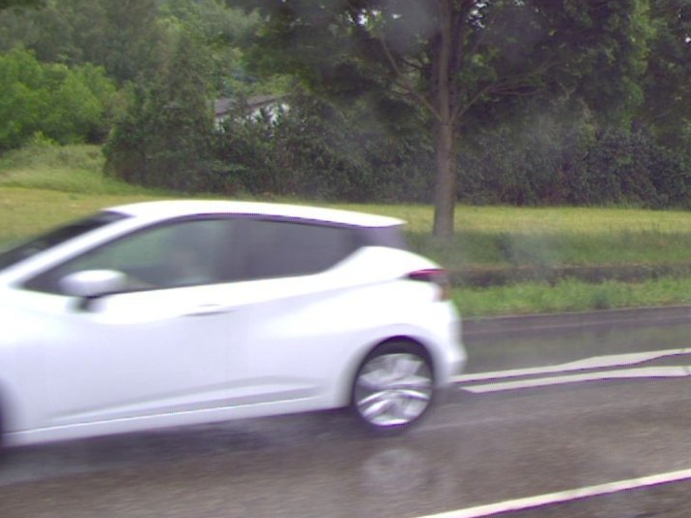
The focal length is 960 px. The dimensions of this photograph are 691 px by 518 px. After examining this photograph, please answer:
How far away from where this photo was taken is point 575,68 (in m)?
20.3

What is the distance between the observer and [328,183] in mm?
49473

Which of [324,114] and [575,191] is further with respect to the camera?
[575,191]

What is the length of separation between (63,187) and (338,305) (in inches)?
1372

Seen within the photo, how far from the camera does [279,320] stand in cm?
594

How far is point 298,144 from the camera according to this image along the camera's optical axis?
162 feet

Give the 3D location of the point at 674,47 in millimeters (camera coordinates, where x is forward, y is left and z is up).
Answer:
(21227, -7662, 4761)

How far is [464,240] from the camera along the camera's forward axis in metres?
6.55

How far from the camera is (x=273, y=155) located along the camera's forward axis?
168ft

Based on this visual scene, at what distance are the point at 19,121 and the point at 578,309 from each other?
56.1 m

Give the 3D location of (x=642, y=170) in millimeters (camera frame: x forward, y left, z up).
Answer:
(63674, -20477, 5834)

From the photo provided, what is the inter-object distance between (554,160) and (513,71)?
41375 millimetres

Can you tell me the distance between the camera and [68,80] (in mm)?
63895

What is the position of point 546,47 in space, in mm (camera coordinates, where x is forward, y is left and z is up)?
(22858, -4914, 5010)

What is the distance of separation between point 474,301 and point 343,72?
1569cm

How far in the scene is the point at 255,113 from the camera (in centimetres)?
5081

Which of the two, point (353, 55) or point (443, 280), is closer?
point (443, 280)

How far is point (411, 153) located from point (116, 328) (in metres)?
47.8

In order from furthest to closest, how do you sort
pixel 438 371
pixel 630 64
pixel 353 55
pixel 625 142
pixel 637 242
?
pixel 625 142, pixel 353 55, pixel 637 242, pixel 630 64, pixel 438 371

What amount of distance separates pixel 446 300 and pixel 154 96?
40.3 metres

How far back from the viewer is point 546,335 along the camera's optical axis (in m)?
6.73

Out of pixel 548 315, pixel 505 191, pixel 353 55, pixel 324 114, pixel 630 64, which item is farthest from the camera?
pixel 505 191

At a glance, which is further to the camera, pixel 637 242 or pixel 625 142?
pixel 625 142
